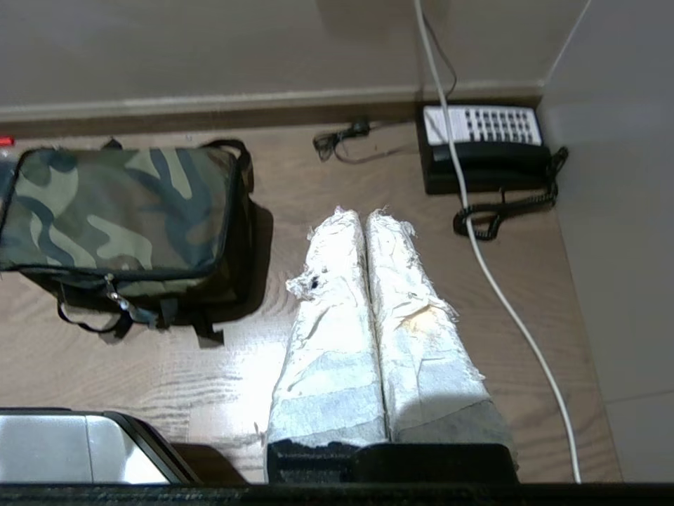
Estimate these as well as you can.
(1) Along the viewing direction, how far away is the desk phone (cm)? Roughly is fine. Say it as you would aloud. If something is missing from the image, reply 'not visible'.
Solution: seventy-five centimetres
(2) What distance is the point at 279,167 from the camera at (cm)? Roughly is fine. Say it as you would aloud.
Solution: eighty-three centimetres
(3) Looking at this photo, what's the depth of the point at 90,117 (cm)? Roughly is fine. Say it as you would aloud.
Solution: eighty-two centimetres
